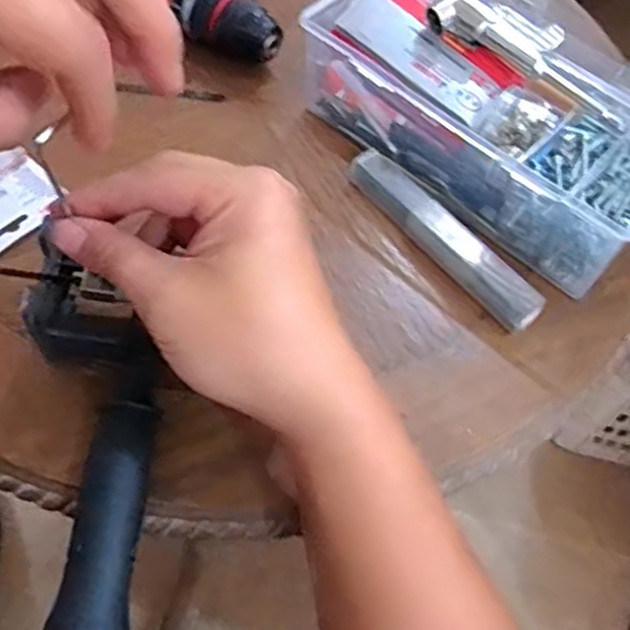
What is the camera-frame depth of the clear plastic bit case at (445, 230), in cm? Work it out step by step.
Opposite edges: (354, 158), (534, 321)
Physical size parallel to the image plane ~ 14.9 cm
Size in pixels = sqrt((534 - 354)**2 + (321 - 158)**2) = 243 px
Focal length ~ 720 px
Distance = focal length * physical size / size in pixels = 720 * 14.9 / 243 = 44.1 cm
